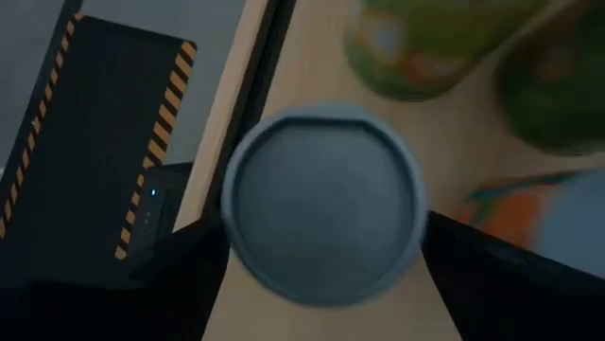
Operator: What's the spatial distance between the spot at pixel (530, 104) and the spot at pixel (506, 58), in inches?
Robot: 1.2
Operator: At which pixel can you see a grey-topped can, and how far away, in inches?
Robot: (322, 205), 3.8 inches
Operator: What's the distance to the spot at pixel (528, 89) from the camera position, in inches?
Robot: 5.1
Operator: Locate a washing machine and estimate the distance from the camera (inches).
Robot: Not in this picture.
